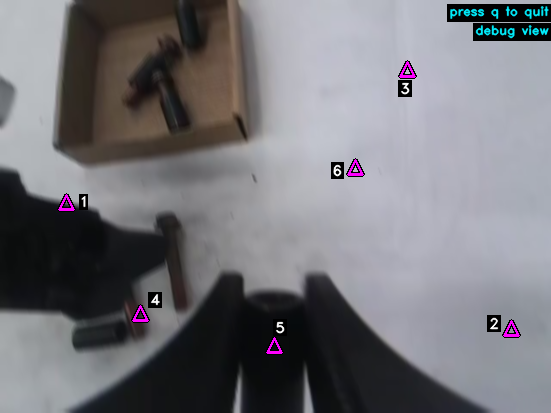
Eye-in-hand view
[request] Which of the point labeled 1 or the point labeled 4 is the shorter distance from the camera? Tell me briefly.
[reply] The point labeled 4.
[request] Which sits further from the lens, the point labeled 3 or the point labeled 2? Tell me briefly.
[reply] The point labeled 3 is more distant.
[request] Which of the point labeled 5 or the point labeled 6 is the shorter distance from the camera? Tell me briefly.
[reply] That would be the point labeled 5.
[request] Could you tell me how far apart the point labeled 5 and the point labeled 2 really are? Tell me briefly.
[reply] My estimate is 23.4 cm.
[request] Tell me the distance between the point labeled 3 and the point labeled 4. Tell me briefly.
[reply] Best guess: 28.9 cm.
